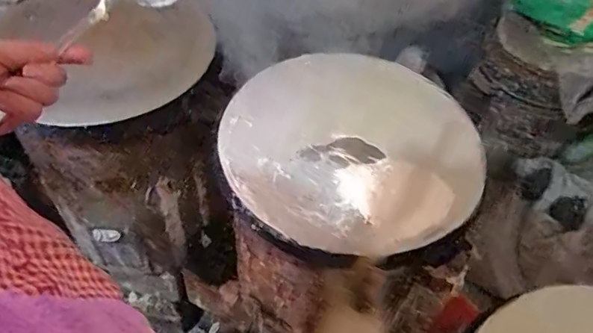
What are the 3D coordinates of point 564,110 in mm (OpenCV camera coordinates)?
(719, -149, 1296)

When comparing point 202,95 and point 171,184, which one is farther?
point 171,184

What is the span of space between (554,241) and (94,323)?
53.62 inches

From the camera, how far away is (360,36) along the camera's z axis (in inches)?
64.62

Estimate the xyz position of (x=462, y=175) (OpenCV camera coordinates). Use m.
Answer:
(0.230, 0.012, 0.667)

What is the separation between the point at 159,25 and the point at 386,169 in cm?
43.5

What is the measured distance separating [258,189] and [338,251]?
132 millimetres

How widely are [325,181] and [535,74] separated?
930 millimetres

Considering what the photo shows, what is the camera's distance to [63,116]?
25.95 inches

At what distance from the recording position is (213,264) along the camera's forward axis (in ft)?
3.434

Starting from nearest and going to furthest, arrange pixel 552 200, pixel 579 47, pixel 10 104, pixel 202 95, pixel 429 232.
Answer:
pixel 10 104
pixel 429 232
pixel 202 95
pixel 579 47
pixel 552 200

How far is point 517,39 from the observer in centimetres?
128.9

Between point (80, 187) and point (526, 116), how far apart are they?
1197 millimetres

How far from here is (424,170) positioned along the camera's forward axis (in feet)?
2.167

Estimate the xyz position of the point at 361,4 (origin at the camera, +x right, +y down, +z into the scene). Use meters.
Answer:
(0.213, -0.534, 1.589)

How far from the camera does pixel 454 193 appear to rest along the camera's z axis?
25.36 inches

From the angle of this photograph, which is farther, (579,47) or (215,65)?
(579,47)

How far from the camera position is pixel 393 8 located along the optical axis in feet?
5.021

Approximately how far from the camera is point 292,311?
782 mm

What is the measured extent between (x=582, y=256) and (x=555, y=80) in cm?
47.1

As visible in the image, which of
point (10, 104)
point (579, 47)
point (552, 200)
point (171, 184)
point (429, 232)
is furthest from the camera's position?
point (552, 200)

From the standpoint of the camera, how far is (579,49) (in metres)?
1.206

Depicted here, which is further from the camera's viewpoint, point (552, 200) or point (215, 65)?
point (552, 200)
